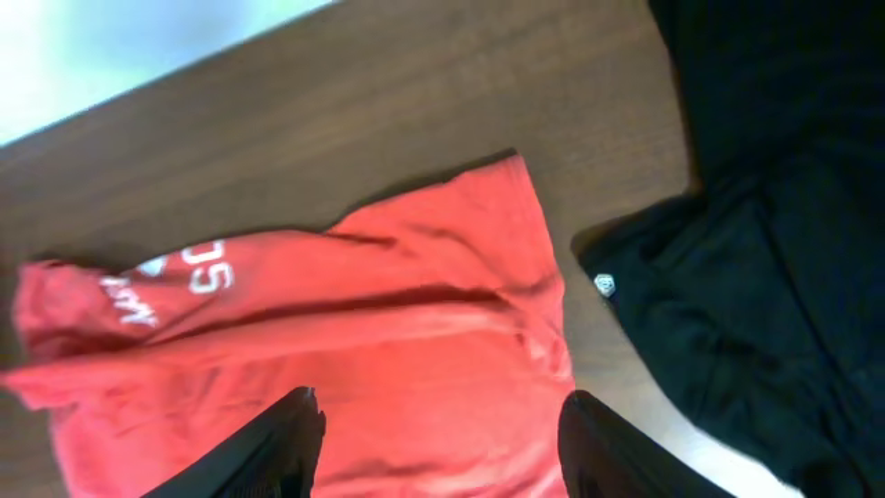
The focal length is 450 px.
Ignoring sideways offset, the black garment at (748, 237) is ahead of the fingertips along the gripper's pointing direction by 25.9 cm.
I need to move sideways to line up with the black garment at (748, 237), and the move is 24.8 cm right.
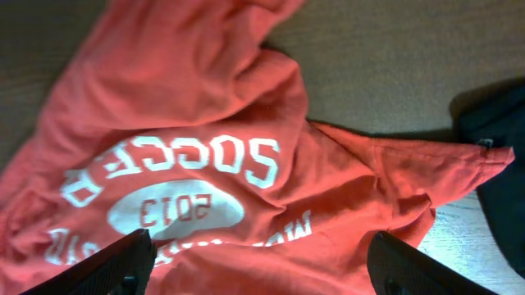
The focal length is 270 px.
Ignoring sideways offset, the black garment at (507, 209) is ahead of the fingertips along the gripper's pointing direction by 12.6 cm.
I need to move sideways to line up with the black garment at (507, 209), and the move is 22.6 cm right.
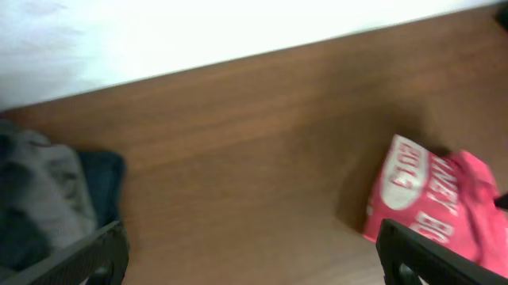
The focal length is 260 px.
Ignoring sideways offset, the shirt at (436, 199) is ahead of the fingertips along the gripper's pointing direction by 22.4 cm.
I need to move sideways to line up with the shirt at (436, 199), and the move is 26.2 cm right.
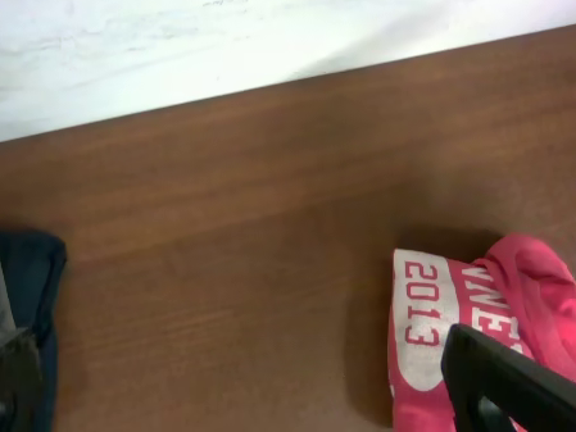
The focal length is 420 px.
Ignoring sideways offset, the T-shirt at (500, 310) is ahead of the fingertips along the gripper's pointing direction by 21.2 cm.
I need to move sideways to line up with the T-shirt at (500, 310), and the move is 22.4 cm right.
